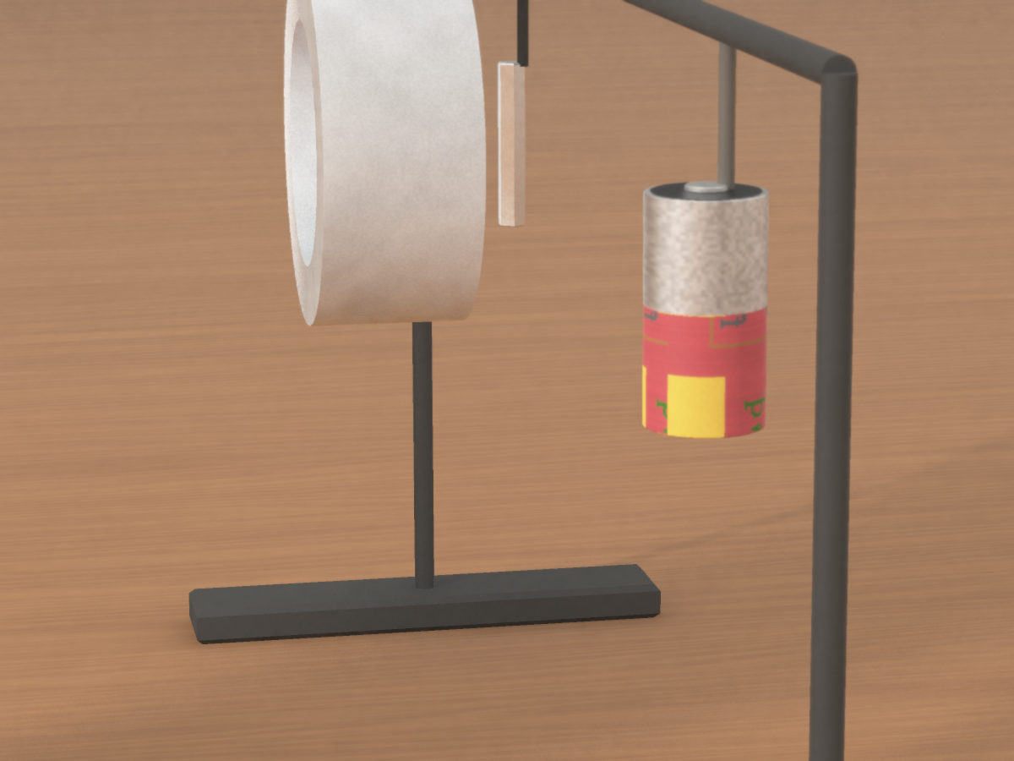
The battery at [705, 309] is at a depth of six hundred thirty-eight millimetres.
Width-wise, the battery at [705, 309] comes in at twenty-six millimetres.
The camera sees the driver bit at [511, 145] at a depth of eight hundred sixty millimetres.
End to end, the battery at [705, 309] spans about fifty-three millimetres.
